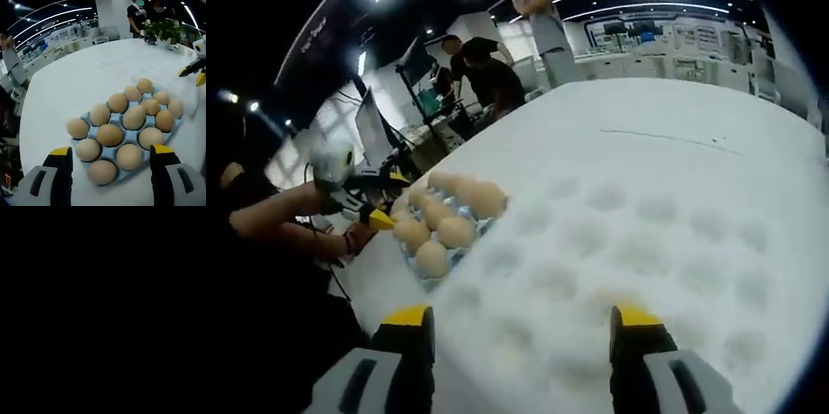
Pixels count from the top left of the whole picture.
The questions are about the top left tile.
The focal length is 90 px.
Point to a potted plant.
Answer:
(164, 29)

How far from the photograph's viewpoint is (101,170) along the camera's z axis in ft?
0.329

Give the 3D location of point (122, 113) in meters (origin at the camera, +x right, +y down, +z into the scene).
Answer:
(0.039, 0.021, 0.182)

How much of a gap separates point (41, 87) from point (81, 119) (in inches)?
16.10

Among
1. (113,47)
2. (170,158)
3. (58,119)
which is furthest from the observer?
(113,47)

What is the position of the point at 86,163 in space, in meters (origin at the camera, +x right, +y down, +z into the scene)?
(-0.030, 0.100, 0.126)

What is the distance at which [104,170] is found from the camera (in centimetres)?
10.1

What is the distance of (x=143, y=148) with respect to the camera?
12.5 cm

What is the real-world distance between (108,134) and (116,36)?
9.441ft

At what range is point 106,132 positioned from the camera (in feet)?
0.453

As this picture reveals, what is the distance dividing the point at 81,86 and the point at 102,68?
0.147 meters

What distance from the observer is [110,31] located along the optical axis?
2.062 metres

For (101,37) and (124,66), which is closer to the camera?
(124,66)

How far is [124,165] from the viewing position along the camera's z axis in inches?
4.04

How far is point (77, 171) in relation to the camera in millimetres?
140

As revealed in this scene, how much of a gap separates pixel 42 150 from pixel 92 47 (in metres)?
0.974

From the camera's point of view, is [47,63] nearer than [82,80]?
No

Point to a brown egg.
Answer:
(109, 134)

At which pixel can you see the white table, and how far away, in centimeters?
(67, 85), 36.1 centimeters

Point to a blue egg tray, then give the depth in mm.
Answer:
(130, 137), 138 mm

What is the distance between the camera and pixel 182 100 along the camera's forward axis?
0.560ft
